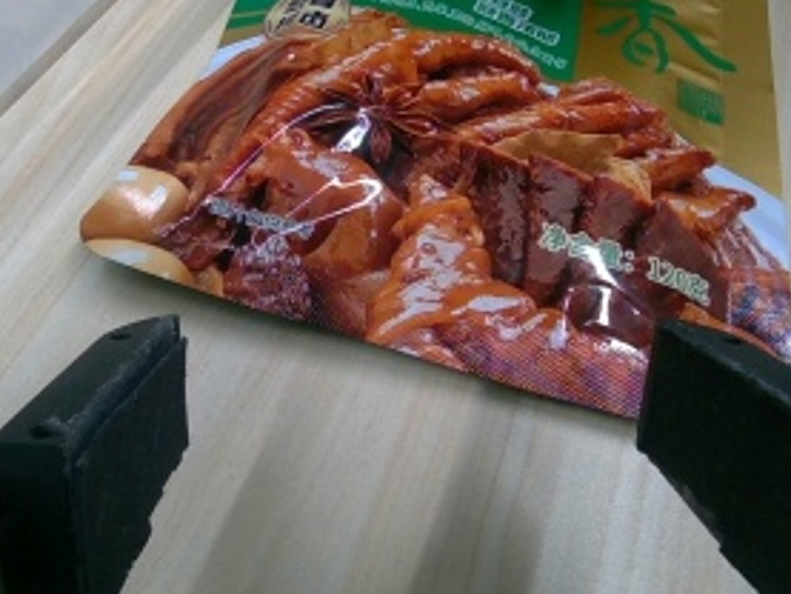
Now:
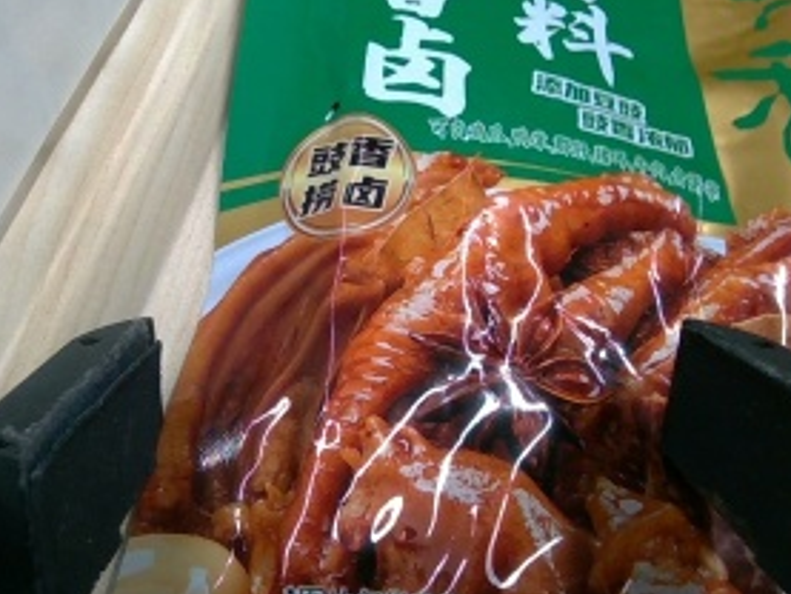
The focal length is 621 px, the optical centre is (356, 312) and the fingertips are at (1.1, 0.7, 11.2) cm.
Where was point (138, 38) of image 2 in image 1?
out of view
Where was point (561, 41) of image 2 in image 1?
out of view
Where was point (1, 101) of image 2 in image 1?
out of view
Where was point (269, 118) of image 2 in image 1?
out of view
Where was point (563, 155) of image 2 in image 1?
[455, 20]
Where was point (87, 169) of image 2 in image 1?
out of view
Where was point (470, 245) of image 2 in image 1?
[371, 53]
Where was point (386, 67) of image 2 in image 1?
out of view
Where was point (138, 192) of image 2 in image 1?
[180, 15]
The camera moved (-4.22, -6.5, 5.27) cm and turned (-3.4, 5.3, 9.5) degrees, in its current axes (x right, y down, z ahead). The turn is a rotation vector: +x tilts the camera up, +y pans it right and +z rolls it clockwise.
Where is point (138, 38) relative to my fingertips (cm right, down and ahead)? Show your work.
In image 1: out of view, so can't triangulate
Estimated depth: about 13.9 cm
Right of the camera = (x - centre x) * depth / focal length = (138 - 356) * 13.9 / 621 = -4.9 cm
Down from the camera = (y - centre y) * depth / focal length = (38 - 312) * 13.9 / 621 = -6.1 cm
Offset = (right, down, depth) - fingertips = (-4.9, -6.1, 13.9) - (1.1, 0.7, 11.2) = (-6.0, -6.8, 2.7) cm
Is that point where the fingertips would close? no
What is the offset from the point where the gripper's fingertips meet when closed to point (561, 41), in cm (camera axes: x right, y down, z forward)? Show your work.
In image 1: out of view, so can't triangulate
Estimated depth: about 13.3 cm
Right of the camera = (x - centre x) * depth / focal length = (561 - 356) * 13.3 / 621 = 4.4 cm
Down from the camera = (y - centre y) * depth / focal length = (41 - 312) * 13.3 / 621 = -5.8 cm
Offset = (right, down, depth) - fingertips = (4.4, -5.8, 13.3) - (1.1, 0.7, 11.2) = (3.3, -6.5, 2.1) cm
Is that point where the fingertips would close? no
